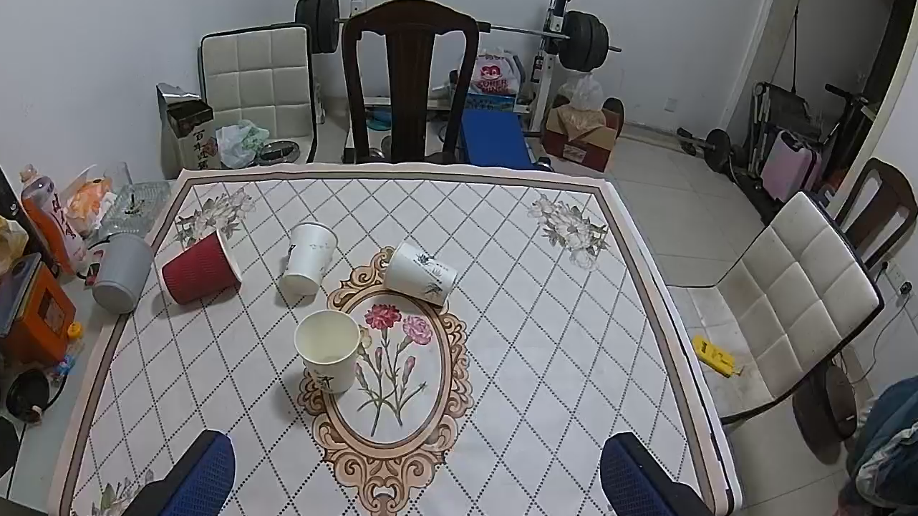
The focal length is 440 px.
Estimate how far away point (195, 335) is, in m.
0.580
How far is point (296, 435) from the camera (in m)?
0.500
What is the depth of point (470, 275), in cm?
67.5
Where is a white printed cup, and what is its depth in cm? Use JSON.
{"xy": [413, 273], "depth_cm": 59.7}
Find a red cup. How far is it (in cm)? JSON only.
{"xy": [203, 270], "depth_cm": 57.4}
